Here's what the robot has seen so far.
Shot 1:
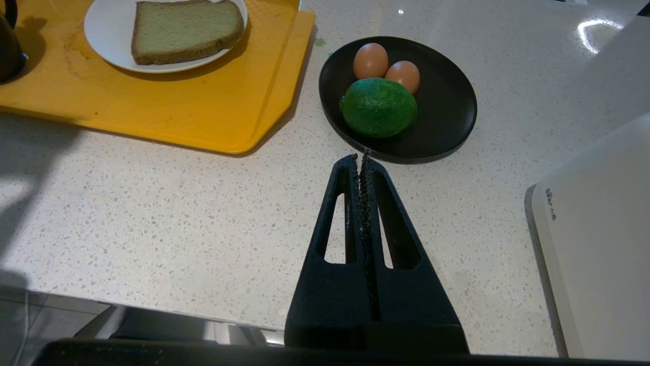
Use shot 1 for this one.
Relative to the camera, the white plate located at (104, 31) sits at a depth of 41.2 cm.
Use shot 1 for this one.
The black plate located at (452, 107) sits 41.8 cm from the camera.
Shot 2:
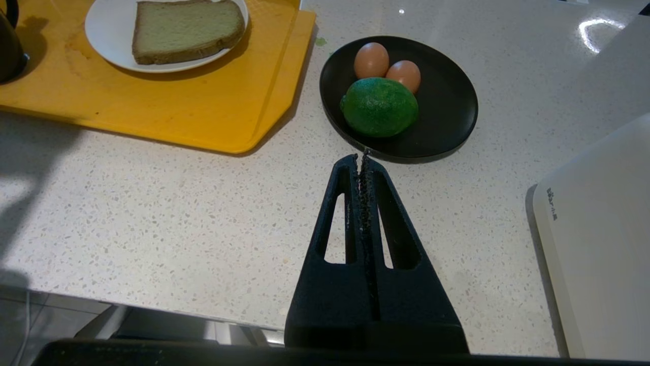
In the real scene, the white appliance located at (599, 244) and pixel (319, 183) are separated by 25.5 cm, point to point.
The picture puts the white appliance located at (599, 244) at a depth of 26.7 cm.
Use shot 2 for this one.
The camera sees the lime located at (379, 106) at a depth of 33.8 cm.
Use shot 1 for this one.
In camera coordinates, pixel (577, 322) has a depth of 27.8 cm.
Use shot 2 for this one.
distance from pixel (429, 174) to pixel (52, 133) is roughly 42.5 cm
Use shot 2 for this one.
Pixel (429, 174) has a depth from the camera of 38.0 cm.
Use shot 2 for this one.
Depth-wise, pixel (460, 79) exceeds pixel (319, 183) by 7.1 cm.
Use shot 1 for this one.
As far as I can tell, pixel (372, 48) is 40.0 cm from the camera.
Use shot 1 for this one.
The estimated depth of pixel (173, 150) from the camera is 36.1 cm.
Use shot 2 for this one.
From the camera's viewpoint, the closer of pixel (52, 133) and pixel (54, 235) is pixel (54, 235).
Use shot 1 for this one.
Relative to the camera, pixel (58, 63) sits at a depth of 39.9 cm.
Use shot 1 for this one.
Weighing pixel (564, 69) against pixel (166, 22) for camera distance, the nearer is pixel (166, 22).
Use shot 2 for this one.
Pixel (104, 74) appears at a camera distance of 39.8 cm.
